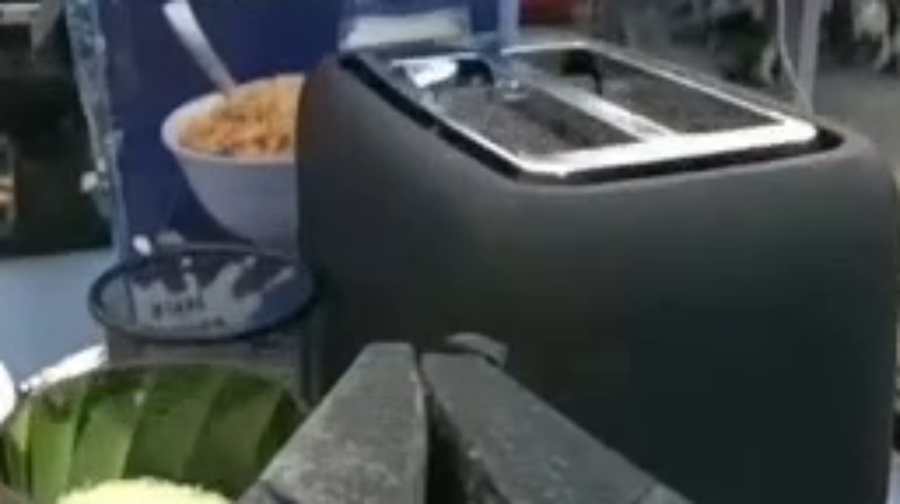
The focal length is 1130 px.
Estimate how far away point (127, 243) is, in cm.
57.2
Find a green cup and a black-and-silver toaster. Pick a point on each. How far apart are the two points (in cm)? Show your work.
Green cup: pixel (190, 425), depth ≈ 34.8 cm
Black-and-silver toaster: pixel (569, 204), depth ≈ 28.5 cm
Offset in the image plane ≈ 12.3 cm
Depth offset = 34.8 − 28.5 = 6.3 cm
Distance = √(offset in the image plane² + depth offset²) = √(12.3² + 6.3²) = 13.8 cm
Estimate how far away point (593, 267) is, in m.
0.284
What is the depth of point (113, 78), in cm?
54.4
